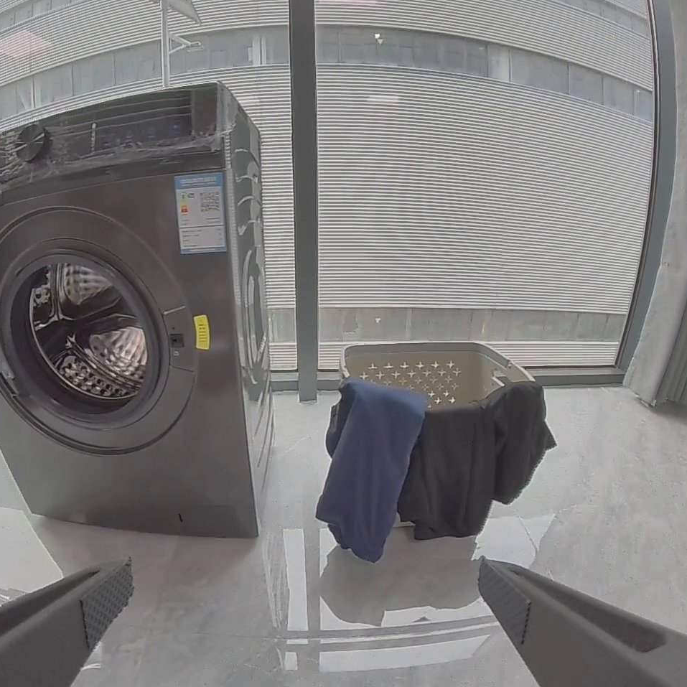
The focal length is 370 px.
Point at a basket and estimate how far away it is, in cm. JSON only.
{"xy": [439, 370], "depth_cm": 88.3}
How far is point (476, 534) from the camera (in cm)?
73.3
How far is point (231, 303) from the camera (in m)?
0.541
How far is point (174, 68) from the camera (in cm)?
96.5
